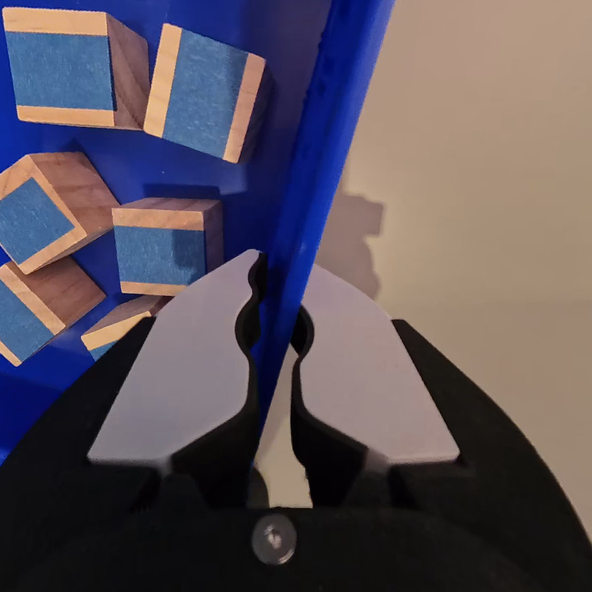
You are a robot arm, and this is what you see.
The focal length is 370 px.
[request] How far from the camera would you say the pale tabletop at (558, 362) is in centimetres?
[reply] 22.1 centimetres
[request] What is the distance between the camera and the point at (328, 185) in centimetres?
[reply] 9.4 centimetres
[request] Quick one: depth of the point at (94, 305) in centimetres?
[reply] 19.2 centimetres
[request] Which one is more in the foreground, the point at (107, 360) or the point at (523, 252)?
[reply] The point at (107, 360)
